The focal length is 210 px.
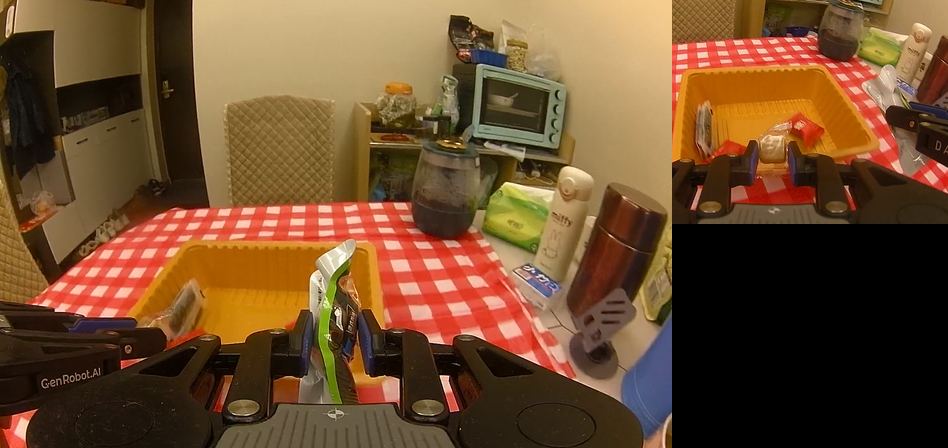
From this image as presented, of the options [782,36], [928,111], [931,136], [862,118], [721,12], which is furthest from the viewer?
[782,36]

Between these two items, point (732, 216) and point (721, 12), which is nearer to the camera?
point (732, 216)

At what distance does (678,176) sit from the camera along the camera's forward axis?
7.3cm

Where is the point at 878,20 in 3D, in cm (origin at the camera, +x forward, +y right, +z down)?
(137.0, 51.1, -62.7)

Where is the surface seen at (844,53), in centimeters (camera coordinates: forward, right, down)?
(60.0, 10.4, -16.5)

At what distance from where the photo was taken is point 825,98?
403 millimetres

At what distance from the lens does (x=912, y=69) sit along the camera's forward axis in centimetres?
57.1

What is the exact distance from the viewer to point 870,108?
1.544 feet

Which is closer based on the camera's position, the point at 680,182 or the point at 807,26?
the point at 680,182

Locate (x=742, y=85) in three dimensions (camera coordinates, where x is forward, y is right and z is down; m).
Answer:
(0.372, -0.121, -0.048)

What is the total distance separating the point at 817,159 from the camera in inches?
4.16

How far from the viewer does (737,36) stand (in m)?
1.339

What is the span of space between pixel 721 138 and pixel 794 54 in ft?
1.149

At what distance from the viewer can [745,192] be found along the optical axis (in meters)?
0.265

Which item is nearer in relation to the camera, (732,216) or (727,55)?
(732,216)

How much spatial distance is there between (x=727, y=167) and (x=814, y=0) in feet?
3.720

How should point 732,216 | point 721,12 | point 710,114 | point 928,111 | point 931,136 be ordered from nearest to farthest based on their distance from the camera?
point 732,216, point 931,136, point 928,111, point 710,114, point 721,12

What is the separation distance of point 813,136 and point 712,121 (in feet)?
0.523

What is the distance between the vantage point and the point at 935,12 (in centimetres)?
97.9

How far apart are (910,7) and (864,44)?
2.629 feet

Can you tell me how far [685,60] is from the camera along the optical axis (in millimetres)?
453

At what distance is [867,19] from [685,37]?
1.164 meters

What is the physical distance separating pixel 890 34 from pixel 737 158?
27.48 inches
